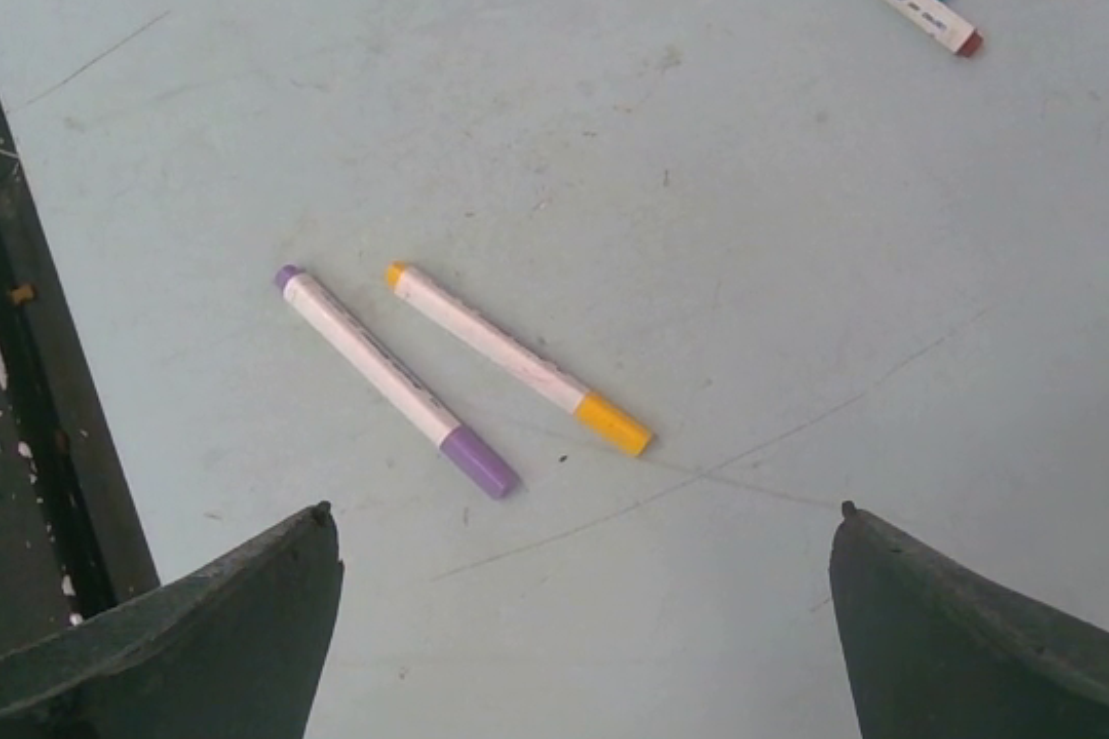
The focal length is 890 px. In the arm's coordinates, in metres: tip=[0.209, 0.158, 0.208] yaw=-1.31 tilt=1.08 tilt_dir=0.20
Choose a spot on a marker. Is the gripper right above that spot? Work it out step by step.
Marker: pixel (311, 300)
Going straight down, the gripper lands at: (527, 564)
Error right in the picture ≈ -0.085 m
Error up in the picture ≈ 0.099 m
Picture right, in the arm's axes = (cos(yaw), sin(yaw)) = (cos(-1.31), sin(-1.31)) = (0.258, -0.966)
Picture up, in the arm's axes = (-sin(yaw), cos(yaw)) = (0.966, 0.258)
Move = error right · picture right + error up · picture up = -0.085 · (0.258, -0.966) + 0.099 · (0.966, 0.258) = (0.074, 0.108) m
Target = tip + move = (0.209, 0.158) + (0.074, 0.108) = (0.283, 0.266) m
Distance to move = √(0.074² + 0.108²) = 0.131 m
Lined up (within 0.02 m)? 0.131 ≥ 0.02, so no
